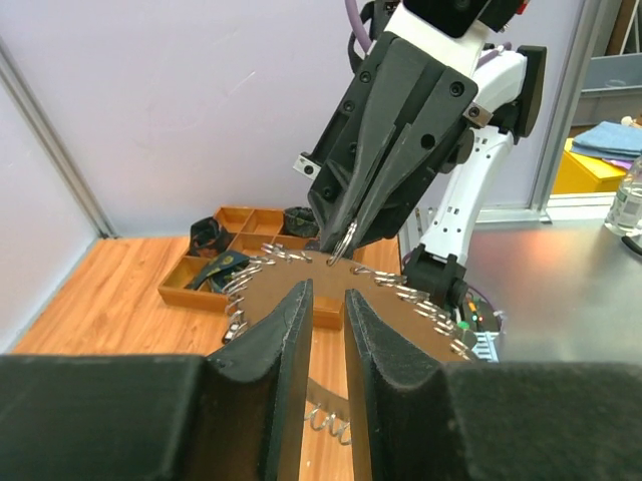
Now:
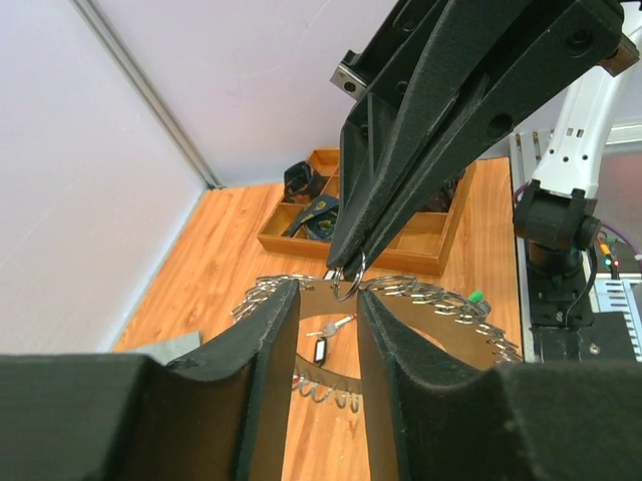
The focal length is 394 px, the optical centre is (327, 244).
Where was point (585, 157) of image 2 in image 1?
[459, 230]
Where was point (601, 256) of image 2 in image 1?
[469, 312]
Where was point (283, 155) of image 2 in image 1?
[189, 210]
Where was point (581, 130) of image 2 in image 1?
[457, 209]
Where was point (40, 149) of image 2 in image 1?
out of view
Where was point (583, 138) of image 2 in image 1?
[458, 215]
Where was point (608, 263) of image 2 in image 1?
[474, 318]
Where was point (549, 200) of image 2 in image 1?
[430, 263]
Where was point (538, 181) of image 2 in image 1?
[423, 245]
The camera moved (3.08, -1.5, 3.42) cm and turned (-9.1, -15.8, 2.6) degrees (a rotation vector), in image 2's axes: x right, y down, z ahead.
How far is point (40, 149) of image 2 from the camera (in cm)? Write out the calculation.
Same point in image 1: out of view, so can't triangulate
Depth by eye ≈ 66.1 cm
